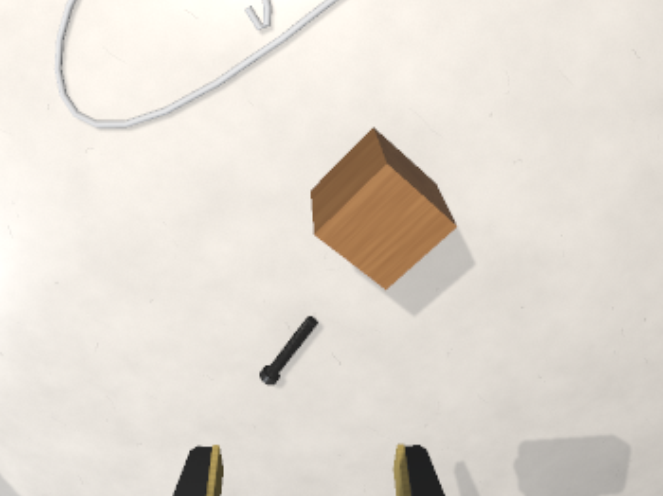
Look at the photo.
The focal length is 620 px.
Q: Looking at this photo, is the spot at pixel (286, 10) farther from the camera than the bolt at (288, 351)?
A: No.
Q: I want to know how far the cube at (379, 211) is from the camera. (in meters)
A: Looks like 0.284 meters.
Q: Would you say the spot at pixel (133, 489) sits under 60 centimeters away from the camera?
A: Yes.
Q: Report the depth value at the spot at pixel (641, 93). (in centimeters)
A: Maybe 30.9 centimeters.
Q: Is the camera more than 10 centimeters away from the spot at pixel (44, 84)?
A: Yes.
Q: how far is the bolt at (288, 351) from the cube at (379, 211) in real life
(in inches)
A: About 5.1 inches apart.
